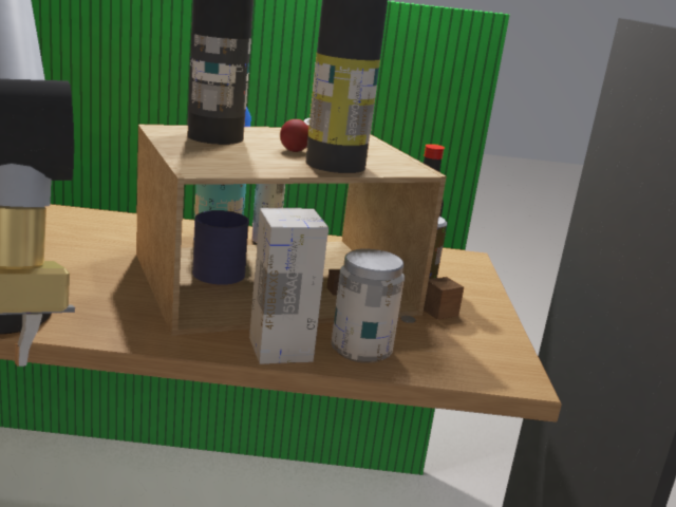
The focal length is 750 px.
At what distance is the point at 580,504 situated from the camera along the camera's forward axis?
126.1cm

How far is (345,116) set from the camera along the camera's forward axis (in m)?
1.024

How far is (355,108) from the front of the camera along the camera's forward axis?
40.29 inches

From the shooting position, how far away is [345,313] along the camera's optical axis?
3.262ft

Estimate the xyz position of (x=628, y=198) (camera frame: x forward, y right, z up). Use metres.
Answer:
(1.205, 0.456, 0.087)

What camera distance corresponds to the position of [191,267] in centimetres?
122.5

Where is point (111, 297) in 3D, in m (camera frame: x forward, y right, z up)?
(1.107, -0.336, -0.065)

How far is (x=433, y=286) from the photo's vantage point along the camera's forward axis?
116.7 centimetres

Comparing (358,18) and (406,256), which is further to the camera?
(406,256)

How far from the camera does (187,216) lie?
5.676 feet

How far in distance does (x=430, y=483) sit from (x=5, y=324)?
4.246 ft

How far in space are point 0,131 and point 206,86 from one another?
0.470 m

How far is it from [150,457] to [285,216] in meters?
1.180

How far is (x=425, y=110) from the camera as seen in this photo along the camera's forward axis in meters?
1.640

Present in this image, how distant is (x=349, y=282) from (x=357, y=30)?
1.079ft

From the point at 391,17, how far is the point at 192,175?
30.90 inches

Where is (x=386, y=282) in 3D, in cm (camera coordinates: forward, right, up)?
(97.3, 6.2, -3.7)

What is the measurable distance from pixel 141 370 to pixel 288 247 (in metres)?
0.255

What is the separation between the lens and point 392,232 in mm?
1240
